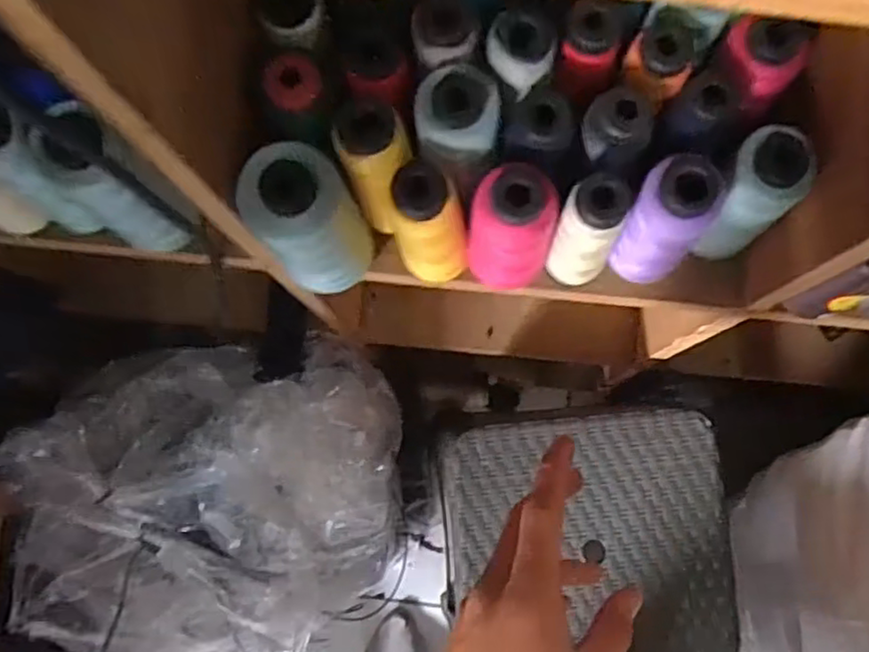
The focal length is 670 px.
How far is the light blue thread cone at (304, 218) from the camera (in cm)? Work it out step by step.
Edges: (252, 153), (363, 280)
Physical size ≈ 9.9 cm
Apparent size = √((363 − 252)² + (280 − 153)²) = 169 px
Depth = focal length × physical size / apparent size = 670 × 9.9 / 169 = 39.2 cm
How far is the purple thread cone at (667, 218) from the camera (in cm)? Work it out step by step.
Edges: (701, 156), (638, 284)
Physical size ≈ 8.7 cm
Apparent size = √((701 − 638)² + (284 − 156)²) = 143 px
Depth = focal length × physical size / apparent size = 670 × 8.7 / 143 = 40.8 cm
